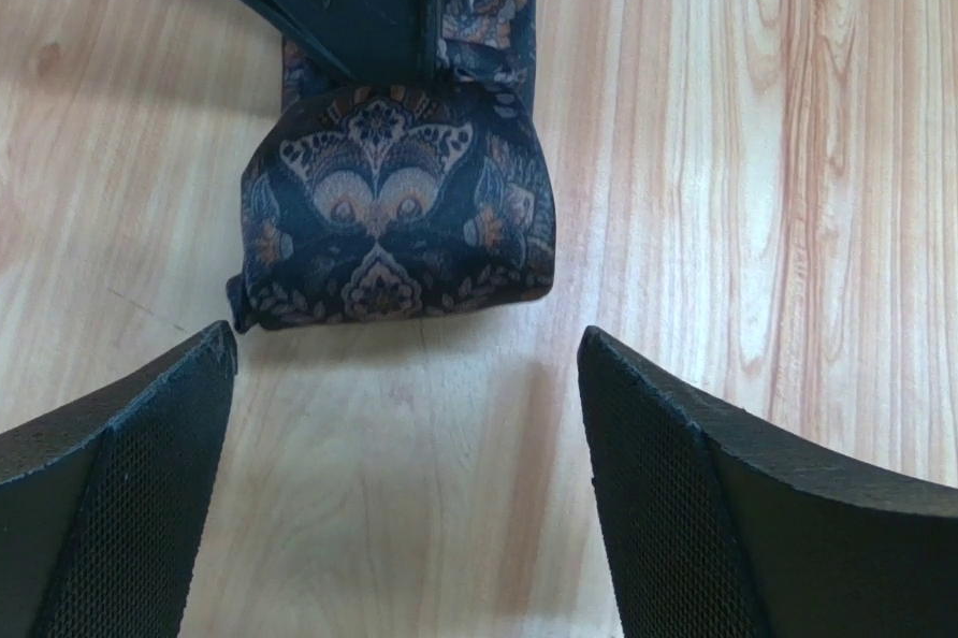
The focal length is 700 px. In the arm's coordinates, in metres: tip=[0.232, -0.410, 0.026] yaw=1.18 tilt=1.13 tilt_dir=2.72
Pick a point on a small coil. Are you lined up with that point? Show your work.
Small coil: at (398, 202)
Spot straight below the gripper: (401, 355)
Offset right in the image ≈ -0.002 m
Offset up in the image ≈ 0.024 m
Image right, in the arm's axes = (cos(yaw), sin(yaw)) = (cos(1.18), sin(1.18)) = (0.381, 0.925)
Image up, in the arm's axes = (-sin(yaw), cos(yaw)) = (-0.925, 0.381)
Move = offset right × image right + offset up × image up = -0.002 × (0.381, 0.925) + 0.024 × (-0.925, 0.381) = (-0.023, 0.007) m
Goal = tip + move = (0.232, -0.410) + (-0.023, 0.007) = (0.209, -0.403) m
Distance to move = √((-0.023)² + 0.007²) = 0.024 m
Lined up (within 0.02 m)? 0.024 ≥ 0.02, so no
